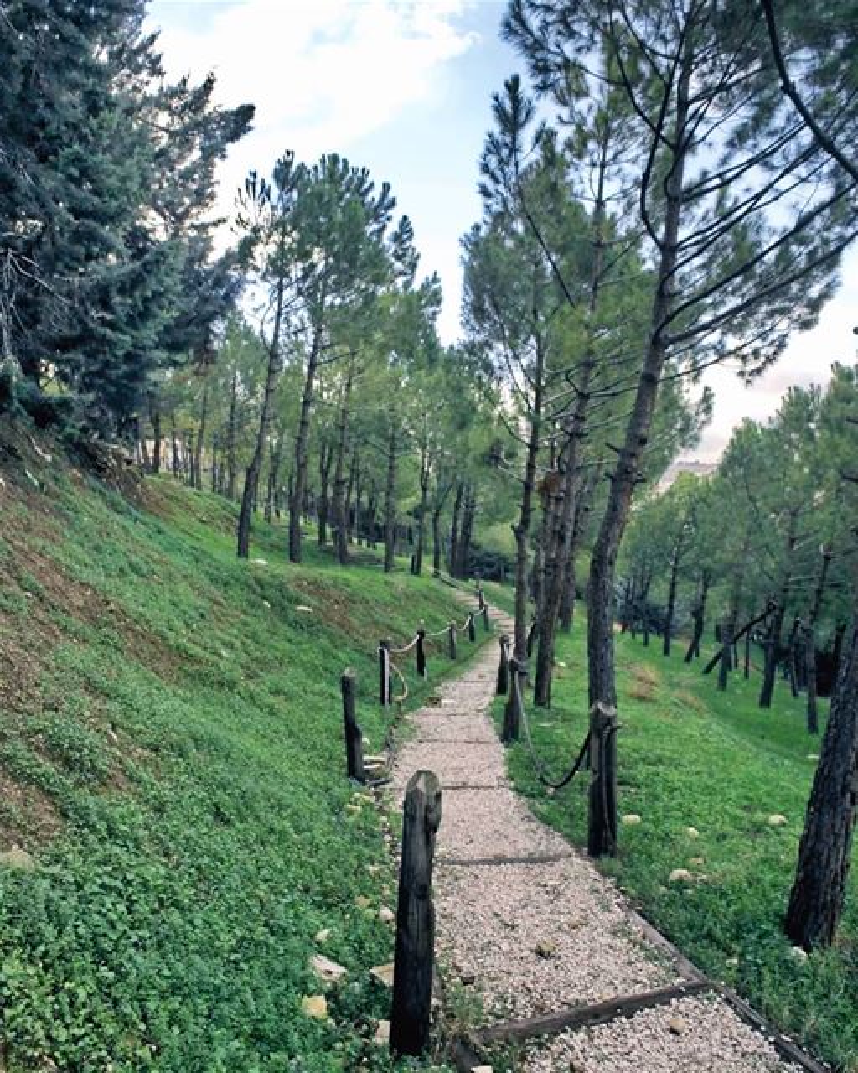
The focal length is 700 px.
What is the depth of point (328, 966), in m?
4.242
